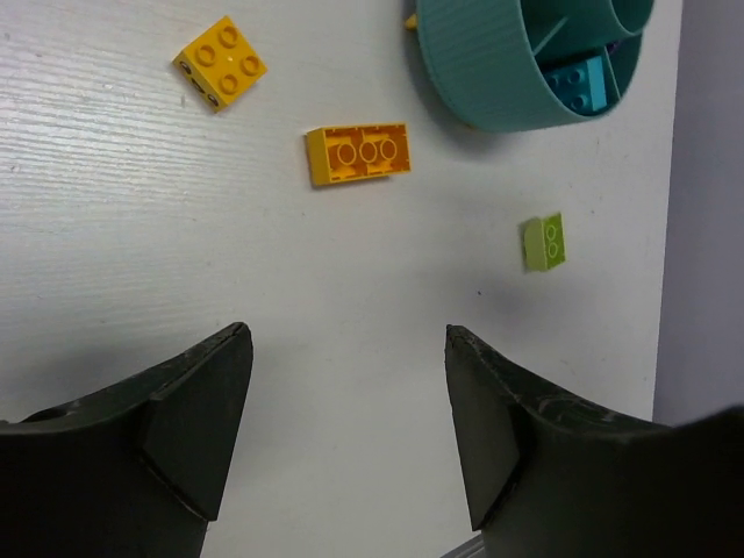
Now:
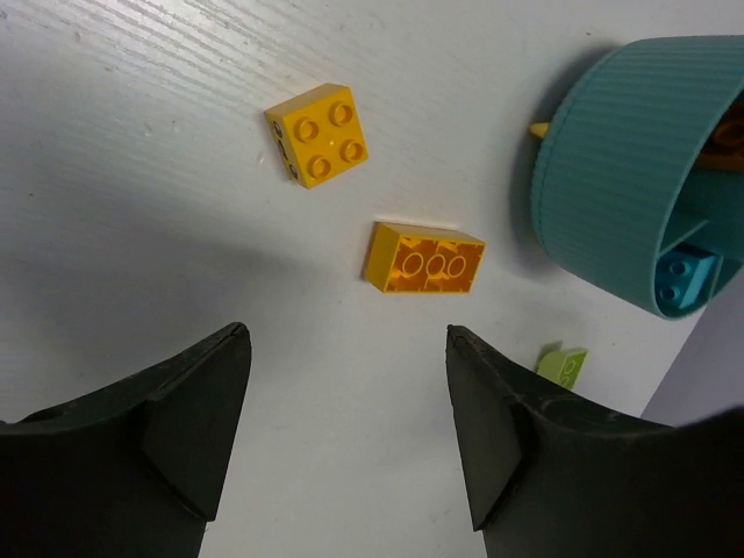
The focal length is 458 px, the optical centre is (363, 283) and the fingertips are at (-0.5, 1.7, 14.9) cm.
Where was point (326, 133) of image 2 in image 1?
[222, 54]
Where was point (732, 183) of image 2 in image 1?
out of view
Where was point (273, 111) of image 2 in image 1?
[178, 56]
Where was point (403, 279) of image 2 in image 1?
[344, 168]
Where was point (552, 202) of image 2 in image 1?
[448, 78]
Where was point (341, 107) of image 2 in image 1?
[225, 30]
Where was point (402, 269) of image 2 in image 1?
[339, 160]
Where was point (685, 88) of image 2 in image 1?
out of view
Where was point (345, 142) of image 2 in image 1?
[242, 59]
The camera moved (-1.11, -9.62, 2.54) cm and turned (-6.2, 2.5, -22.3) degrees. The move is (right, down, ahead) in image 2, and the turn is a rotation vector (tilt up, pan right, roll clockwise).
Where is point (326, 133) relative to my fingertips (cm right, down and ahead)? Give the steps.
In image 1: (222, 54)
Lens distortion: small
Without the rotation = (222, 54) rotated by (6.2, -2.5, 22.3) degrees = (306, -58)
Shift in y = -58 − 133 = -191 px
Pixels from centre = -58 − 283 = -341 px
Depth = (focal length × move down − pixels from centre × move ahead) / shift = (458 × (-9.62) − (-341) × 2.54) / (-191) = (-4405.96 − (-866.14)) / (-191) = -3539.82 / (-191) = 18.5 cm
Right of the camera = (x − centre x) × depth / focal length = (326 − 363) × 18.5 / 458 = -1.5 cm
Down from the camera = (y − centre y) × depth / focal length = (133 − 283) × 18.5 / 458 = -6.1 cm
Offset = (right, down, depth) − fingertips = (-1.5, -6.1, 18.5) − (-0.5, 1.7, 14.9) = (-1.0, -7.8, 3.6) cm
Is that point where the fingertips would close? no
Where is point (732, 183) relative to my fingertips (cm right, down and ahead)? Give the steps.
In image 1: out of view, so can't triangulate
Depth by eye ≈ 21.5 cm
Right of the camera ≈ 17.6 cm
Down from the camera ≈ -4.8 cm
Offset = (right, down, depth) − fingertips = (17.6, -4.8, 21.5) − (-0.5, 1.7, 14.9) = (18.1, -6.5, 6.6) cm
Is that point where the fingertips would close? no
